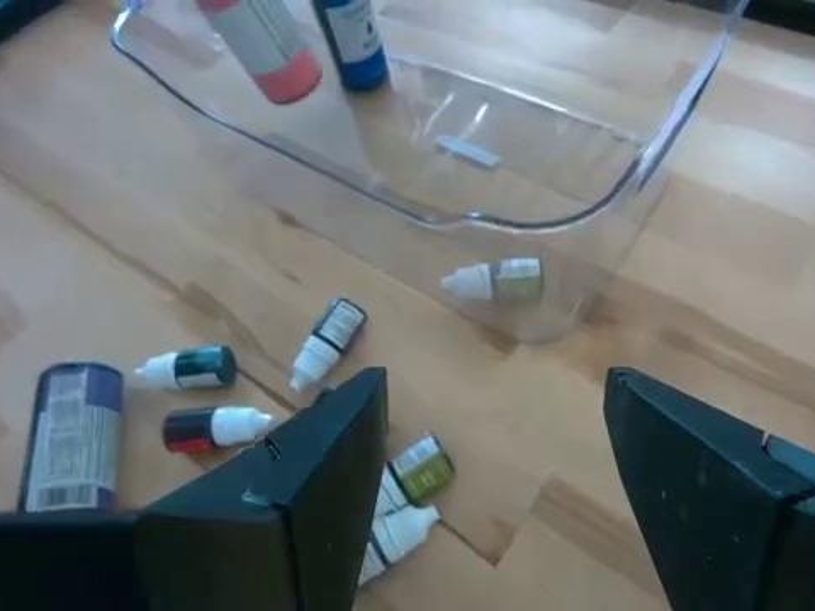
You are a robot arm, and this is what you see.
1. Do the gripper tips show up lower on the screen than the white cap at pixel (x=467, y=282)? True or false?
True.
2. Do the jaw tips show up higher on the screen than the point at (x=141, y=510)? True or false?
True.
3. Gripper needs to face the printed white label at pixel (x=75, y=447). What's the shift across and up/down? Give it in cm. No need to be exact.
left 17 and down 8
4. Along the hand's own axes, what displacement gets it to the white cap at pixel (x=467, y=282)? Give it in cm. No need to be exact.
left 1, down 3 and forward 15
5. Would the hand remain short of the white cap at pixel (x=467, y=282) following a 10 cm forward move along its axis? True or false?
True.
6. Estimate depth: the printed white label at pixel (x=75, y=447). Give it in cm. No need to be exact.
24
